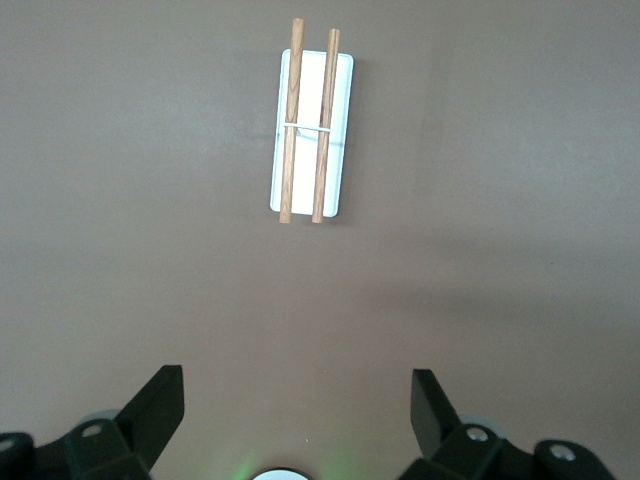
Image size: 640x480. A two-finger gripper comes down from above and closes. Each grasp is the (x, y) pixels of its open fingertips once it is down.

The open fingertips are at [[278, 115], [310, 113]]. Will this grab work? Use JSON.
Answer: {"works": true}

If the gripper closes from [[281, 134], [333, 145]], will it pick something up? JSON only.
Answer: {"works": true}

